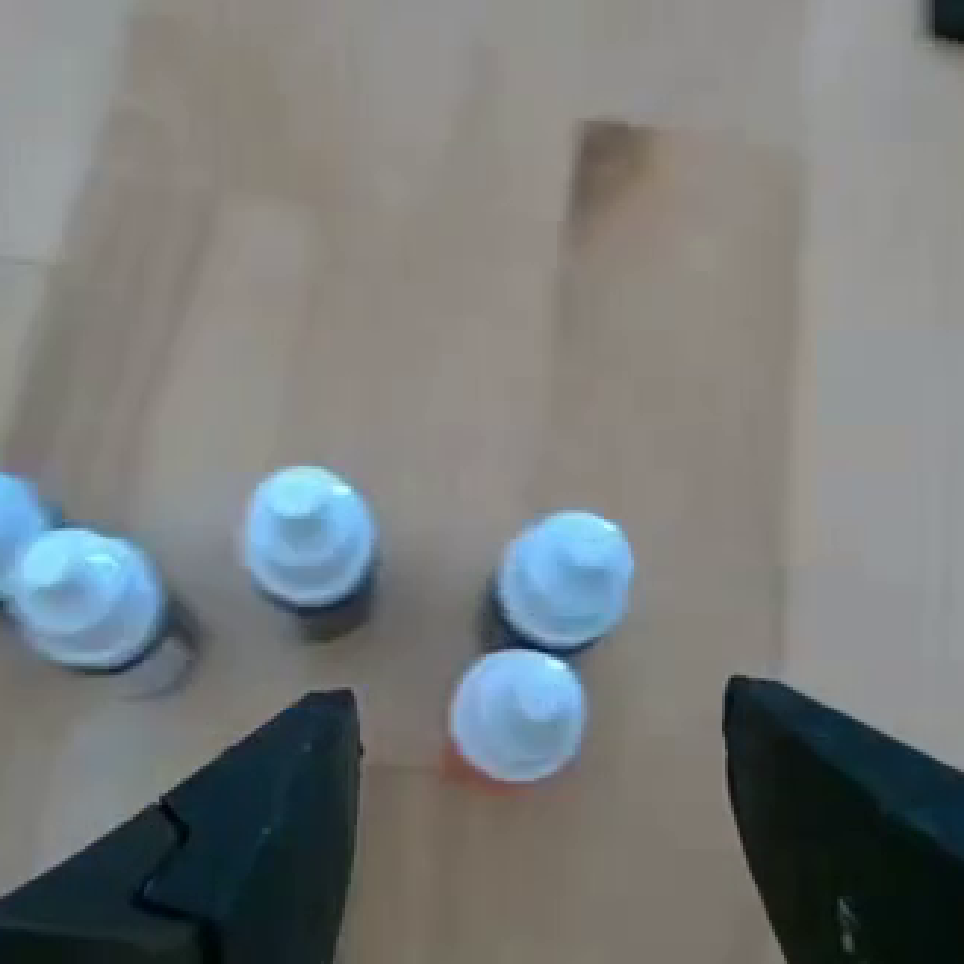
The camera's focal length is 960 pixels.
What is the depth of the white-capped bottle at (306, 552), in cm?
13.1
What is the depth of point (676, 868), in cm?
15.3
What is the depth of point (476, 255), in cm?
18.3
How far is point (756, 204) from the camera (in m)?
0.19
